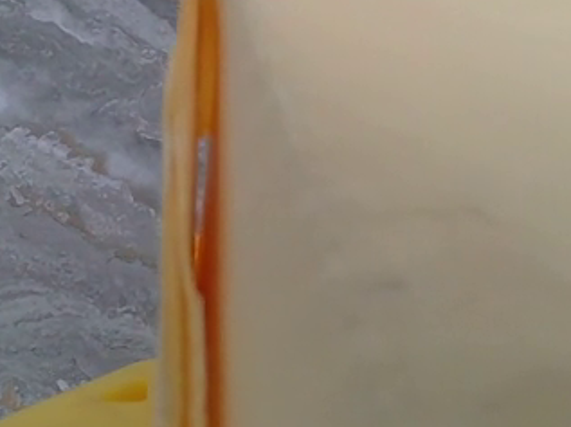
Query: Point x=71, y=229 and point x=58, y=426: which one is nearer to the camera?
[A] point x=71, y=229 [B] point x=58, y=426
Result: B
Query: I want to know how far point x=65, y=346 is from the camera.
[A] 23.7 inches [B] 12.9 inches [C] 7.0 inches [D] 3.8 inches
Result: C
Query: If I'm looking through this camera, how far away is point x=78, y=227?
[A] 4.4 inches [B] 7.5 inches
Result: B
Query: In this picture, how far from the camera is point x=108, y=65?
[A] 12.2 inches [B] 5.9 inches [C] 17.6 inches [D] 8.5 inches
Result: D
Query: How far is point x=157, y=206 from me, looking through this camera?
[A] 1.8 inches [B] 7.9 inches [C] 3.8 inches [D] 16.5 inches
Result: B
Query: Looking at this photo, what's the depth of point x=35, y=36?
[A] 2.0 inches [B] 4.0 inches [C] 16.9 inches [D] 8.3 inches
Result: D
